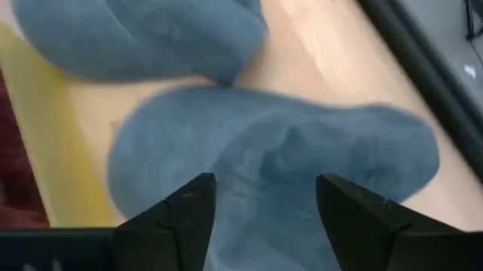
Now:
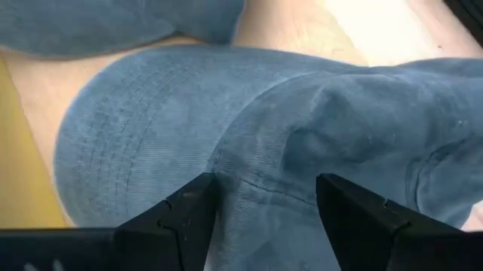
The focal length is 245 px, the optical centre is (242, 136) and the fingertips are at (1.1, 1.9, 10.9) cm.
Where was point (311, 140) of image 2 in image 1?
[279, 159]
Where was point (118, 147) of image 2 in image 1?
[149, 158]
